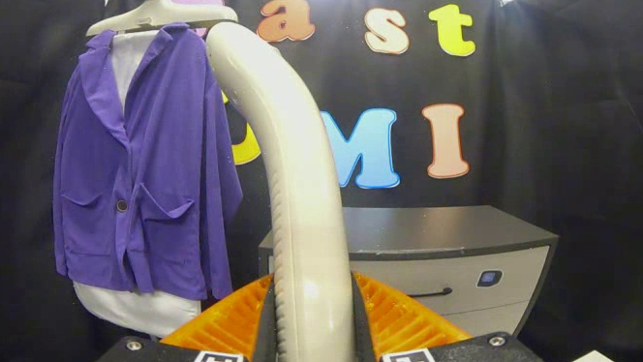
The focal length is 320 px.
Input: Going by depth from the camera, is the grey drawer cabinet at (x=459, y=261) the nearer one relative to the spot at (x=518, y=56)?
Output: Yes
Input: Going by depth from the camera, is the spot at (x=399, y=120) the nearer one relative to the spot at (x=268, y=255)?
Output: No
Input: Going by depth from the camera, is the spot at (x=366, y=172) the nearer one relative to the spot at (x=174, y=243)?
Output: No
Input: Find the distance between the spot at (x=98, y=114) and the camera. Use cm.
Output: About 44.5 centimeters
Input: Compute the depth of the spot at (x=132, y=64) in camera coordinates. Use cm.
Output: About 49.9 centimeters
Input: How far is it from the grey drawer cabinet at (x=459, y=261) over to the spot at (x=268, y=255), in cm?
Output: About 29.1 centimeters
